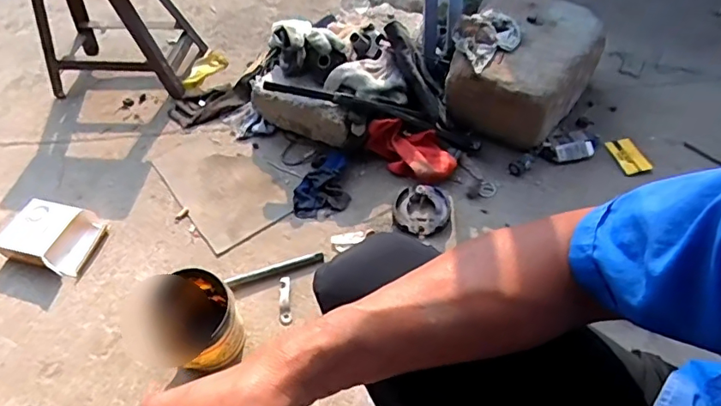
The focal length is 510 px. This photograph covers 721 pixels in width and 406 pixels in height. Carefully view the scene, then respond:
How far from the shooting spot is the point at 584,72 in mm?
785

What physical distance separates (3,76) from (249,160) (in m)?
0.601

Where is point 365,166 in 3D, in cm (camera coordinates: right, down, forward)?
(1.0, -6.3, 90.4)

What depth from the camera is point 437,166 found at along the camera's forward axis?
85.6 centimetres

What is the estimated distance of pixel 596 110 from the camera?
0.885 metres

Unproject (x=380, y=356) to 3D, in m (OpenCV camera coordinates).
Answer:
(0.014, 0.105, 0.351)

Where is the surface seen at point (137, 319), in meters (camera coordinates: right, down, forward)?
(-0.335, 0.176, 0.785)

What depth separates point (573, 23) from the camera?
76.7 cm

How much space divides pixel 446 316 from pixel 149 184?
73.3cm

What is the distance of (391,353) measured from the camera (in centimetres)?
35.3

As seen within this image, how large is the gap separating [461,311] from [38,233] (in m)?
0.765

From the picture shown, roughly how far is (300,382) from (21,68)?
43.53 inches

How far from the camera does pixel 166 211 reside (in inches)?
35.43

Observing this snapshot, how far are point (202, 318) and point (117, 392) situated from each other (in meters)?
0.145

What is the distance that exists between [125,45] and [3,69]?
25.6cm

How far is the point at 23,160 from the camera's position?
38.49 inches

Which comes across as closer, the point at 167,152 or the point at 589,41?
the point at 589,41

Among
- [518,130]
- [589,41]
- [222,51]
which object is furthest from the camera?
[222,51]

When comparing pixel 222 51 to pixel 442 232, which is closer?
pixel 442 232

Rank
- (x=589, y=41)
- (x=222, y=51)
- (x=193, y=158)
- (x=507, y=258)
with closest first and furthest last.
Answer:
(x=507, y=258) → (x=589, y=41) → (x=193, y=158) → (x=222, y=51)

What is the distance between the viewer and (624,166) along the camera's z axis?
0.834 meters

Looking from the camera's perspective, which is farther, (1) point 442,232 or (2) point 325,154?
(2) point 325,154

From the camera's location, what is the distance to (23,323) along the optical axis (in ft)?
2.595
